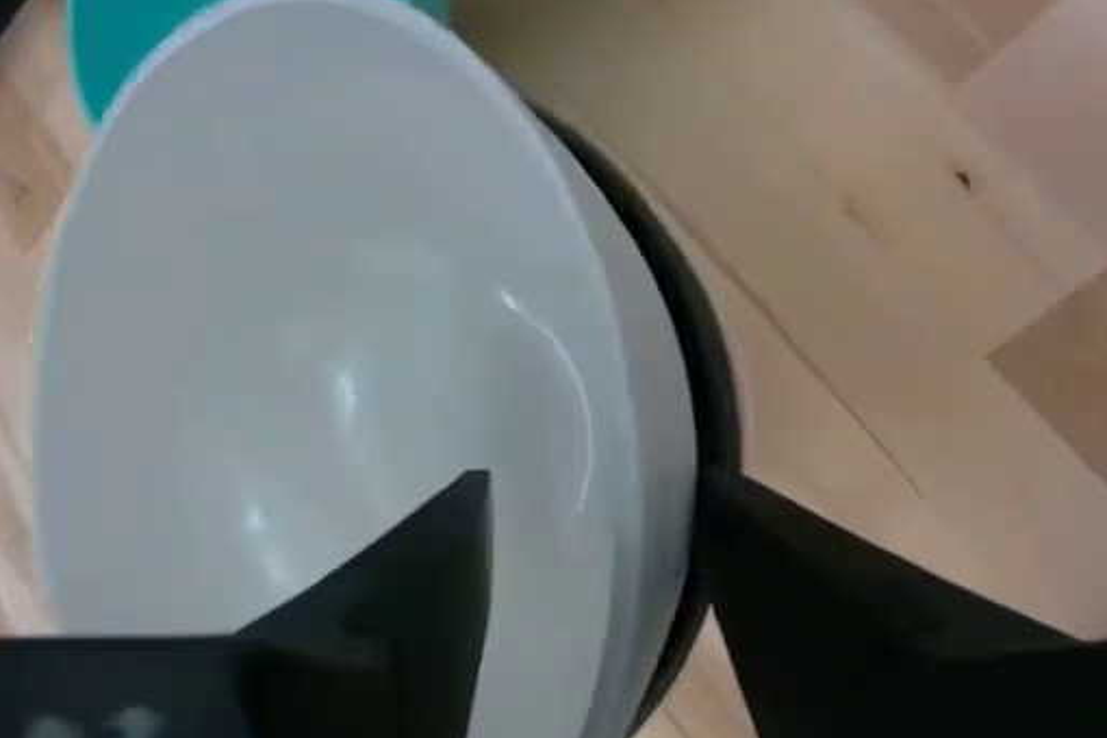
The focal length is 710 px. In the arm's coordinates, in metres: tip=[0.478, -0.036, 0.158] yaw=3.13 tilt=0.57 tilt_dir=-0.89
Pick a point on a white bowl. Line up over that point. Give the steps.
White bowl: at (357, 317)
Where the gripper would land: (718, 459)
Offset right in the picture ≈ -0.066 m
Offset up in the picture ≈ 0.037 m
Picture right, in the arm's axes = (cos(yaw), sin(yaw)) = (cos(3.13), sin(3.13)) = (-1.000, 0.012)
Picture up, in the arm's axes = (-sin(yaw), cos(yaw)) = (-0.012, -1.000)
Move = offset right * picture right + offset up * picture up = -0.066 * (-1.000, 0.012) + 0.037 * (-0.012, -1.000) = (0.066, -0.038) m
Target = tip + move = (0.478, -0.036) + (0.066, -0.038) = (0.544, -0.074) m
Length of the move = sqrt(0.066^2 + (-0.038)^2) = 0.076 m
Lined up already (within 0.02 m)? 0.076 >= 0.02, so no
